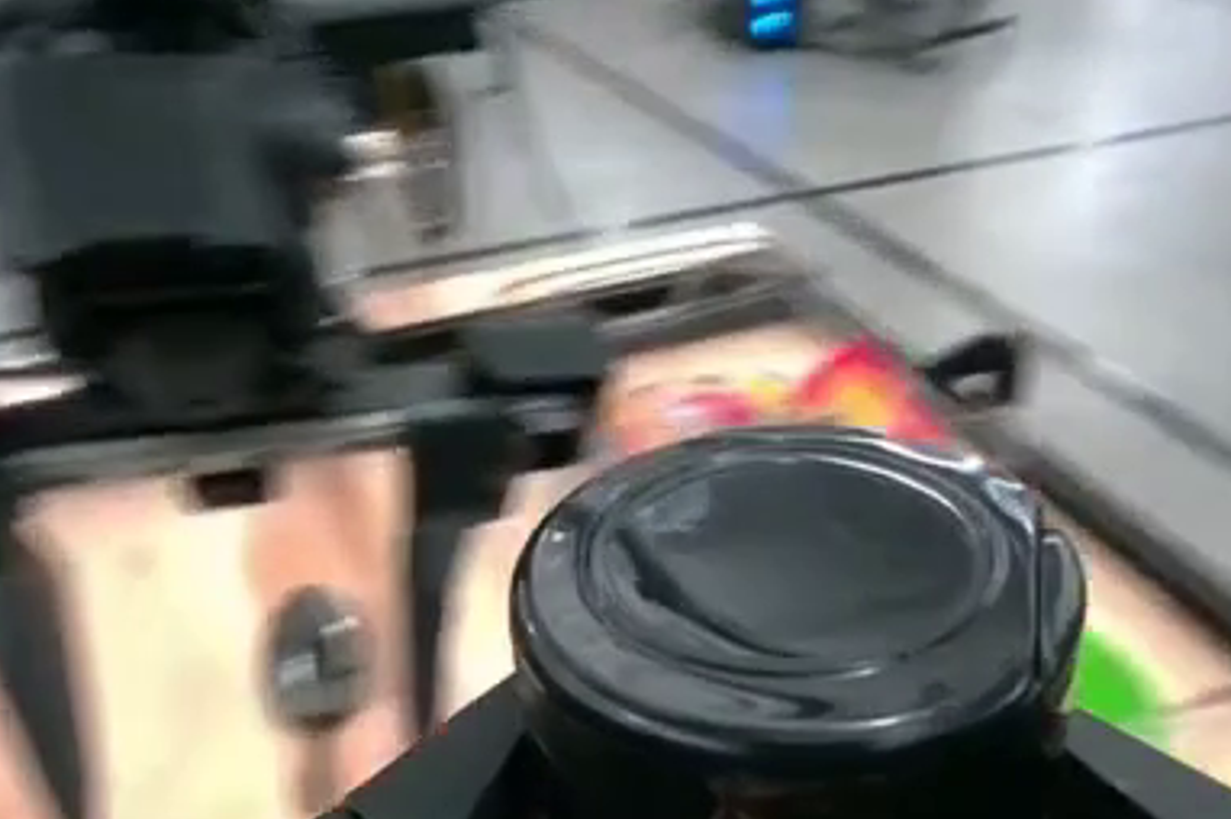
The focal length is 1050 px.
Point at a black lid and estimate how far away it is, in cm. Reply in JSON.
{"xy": [797, 607], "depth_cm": 8.1}
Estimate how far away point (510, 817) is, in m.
0.083
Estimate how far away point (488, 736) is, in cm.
8.9
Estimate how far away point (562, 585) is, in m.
0.085
